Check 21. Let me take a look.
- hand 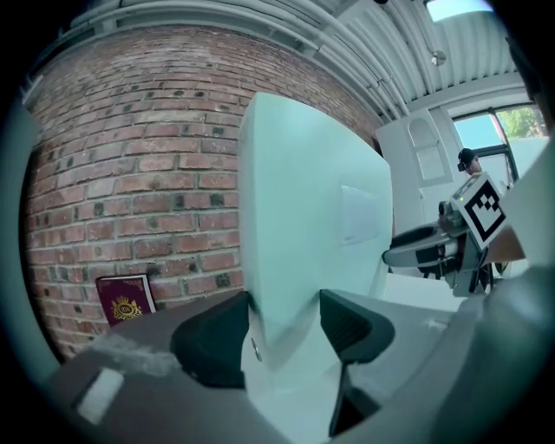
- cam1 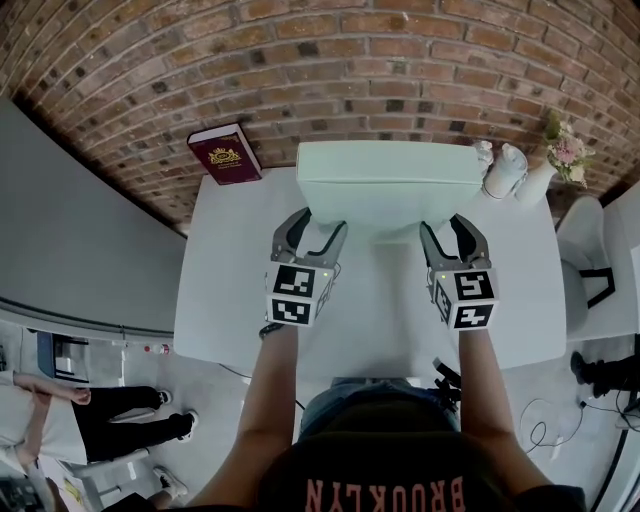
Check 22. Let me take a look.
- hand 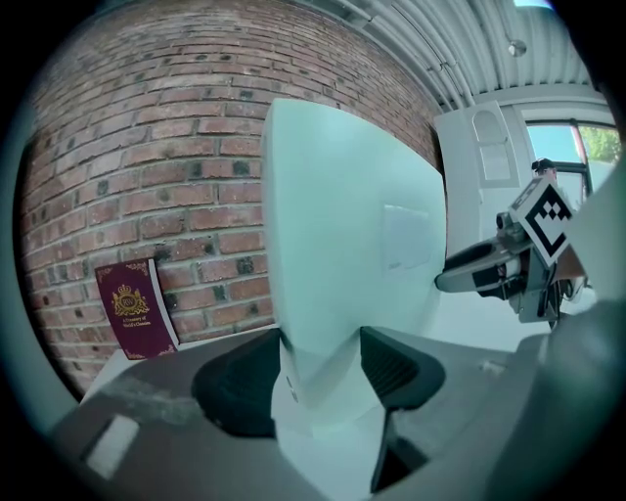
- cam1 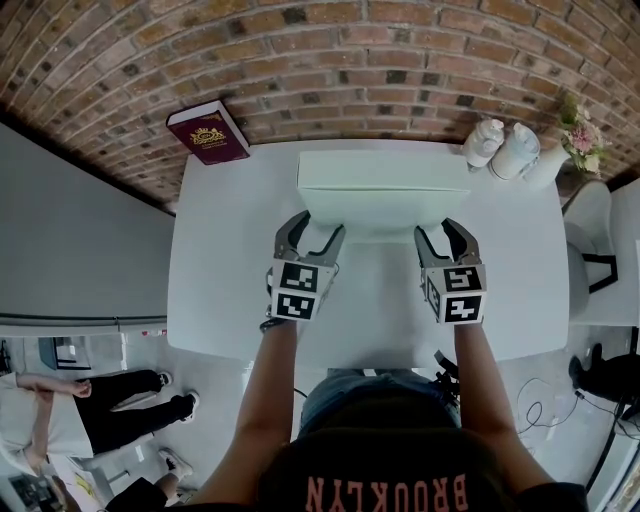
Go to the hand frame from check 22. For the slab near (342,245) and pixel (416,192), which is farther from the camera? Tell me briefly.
Pixel (416,192) is further away.
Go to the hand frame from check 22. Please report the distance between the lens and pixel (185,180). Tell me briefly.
It's roughly 240 millimeters from the lens.
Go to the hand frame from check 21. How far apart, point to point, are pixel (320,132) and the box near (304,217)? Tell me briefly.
Straight line: 65 millimeters.
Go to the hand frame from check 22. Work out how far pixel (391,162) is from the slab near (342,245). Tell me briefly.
About 78 millimeters, straight-line.
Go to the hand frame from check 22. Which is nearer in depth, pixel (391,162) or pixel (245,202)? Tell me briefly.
Pixel (391,162) is nearer the lens.
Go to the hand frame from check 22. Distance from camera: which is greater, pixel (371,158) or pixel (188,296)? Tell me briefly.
My answer is pixel (188,296).
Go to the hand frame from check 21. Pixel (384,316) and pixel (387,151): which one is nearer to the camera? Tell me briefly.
Closer: pixel (384,316)
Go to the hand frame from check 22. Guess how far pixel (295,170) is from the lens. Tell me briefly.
Maybe 66 millimeters.
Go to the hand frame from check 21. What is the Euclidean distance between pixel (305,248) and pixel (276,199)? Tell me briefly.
They're about 38 millimeters apart.
